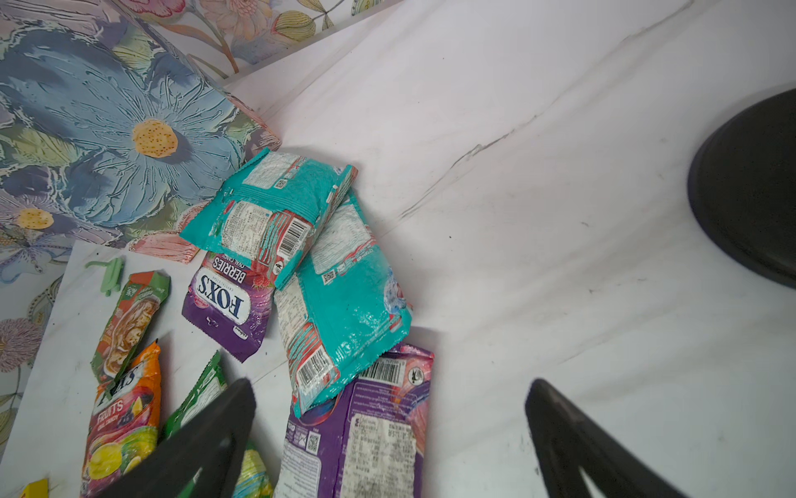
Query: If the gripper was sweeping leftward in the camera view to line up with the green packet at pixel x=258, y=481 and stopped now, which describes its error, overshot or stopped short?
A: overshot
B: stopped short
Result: B: stopped short
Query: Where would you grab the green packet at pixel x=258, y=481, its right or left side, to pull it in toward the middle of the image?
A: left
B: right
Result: B: right
